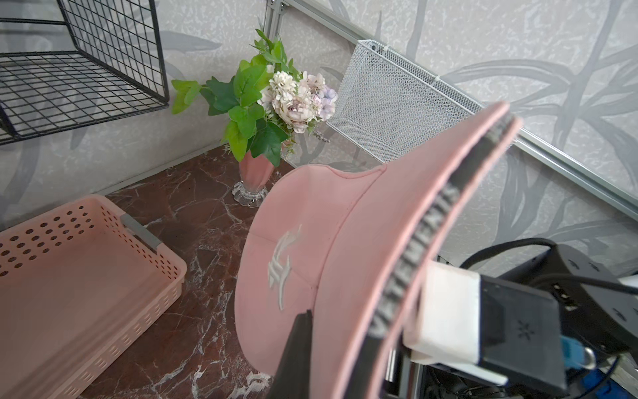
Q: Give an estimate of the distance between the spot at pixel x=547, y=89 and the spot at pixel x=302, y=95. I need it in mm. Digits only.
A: 482
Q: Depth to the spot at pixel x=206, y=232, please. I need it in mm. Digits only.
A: 487
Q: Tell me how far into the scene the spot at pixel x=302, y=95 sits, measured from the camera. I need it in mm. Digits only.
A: 376
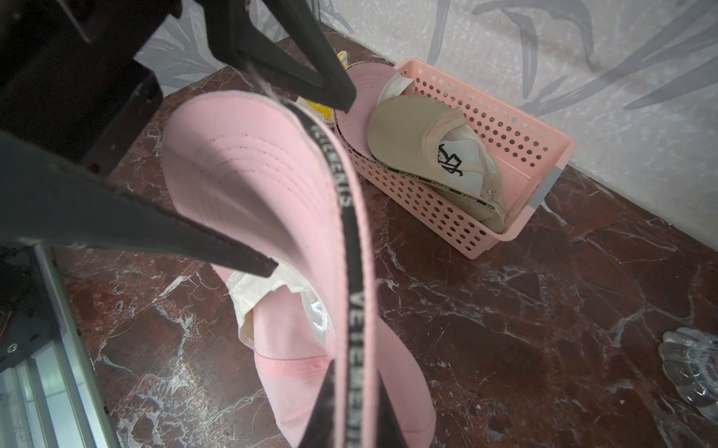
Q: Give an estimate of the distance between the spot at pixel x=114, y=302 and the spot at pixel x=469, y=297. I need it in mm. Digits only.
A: 477
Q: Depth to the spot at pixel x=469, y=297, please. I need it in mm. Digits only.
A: 336
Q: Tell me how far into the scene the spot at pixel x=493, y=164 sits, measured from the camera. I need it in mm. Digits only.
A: 399
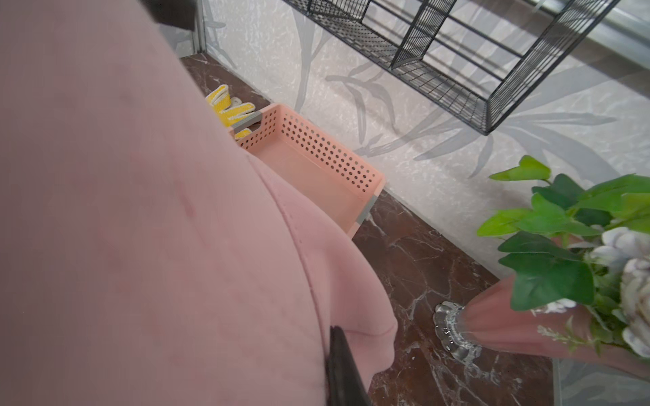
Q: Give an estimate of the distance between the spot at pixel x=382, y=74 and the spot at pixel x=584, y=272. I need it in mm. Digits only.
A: 431
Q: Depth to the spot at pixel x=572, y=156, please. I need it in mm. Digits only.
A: 379
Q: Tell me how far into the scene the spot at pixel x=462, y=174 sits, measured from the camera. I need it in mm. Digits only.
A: 492
